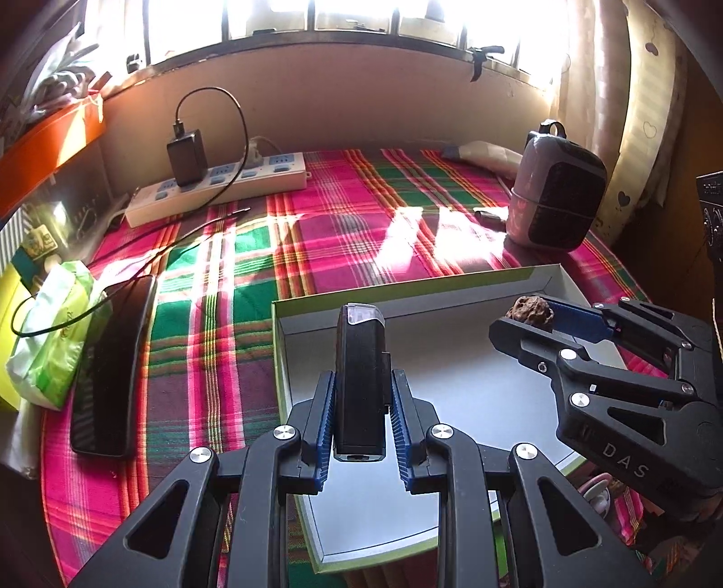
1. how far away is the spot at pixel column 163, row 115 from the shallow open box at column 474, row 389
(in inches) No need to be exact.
22 in.
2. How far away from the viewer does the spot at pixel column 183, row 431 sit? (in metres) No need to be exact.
0.14 m.
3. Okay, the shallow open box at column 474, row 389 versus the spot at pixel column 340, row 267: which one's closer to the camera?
The shallow open box at column 474, row 389.
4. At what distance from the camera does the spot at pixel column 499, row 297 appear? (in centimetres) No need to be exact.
22 cm.
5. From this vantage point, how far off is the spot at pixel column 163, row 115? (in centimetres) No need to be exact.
28 cm.
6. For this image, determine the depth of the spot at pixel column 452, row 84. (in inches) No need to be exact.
15 in.
